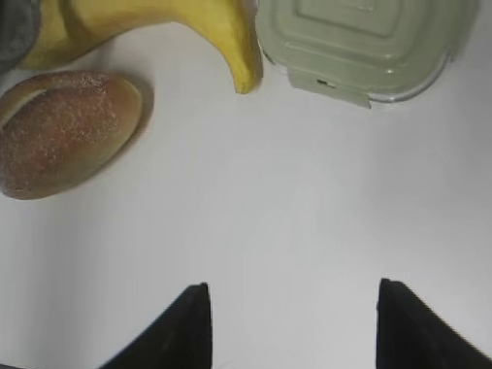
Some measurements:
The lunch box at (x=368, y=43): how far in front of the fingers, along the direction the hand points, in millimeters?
145mm.
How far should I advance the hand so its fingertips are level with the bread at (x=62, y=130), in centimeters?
18.7cm.
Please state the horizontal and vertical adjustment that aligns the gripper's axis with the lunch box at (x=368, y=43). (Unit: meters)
Right 0.040m; up 0.053m.
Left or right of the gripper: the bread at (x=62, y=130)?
Left.
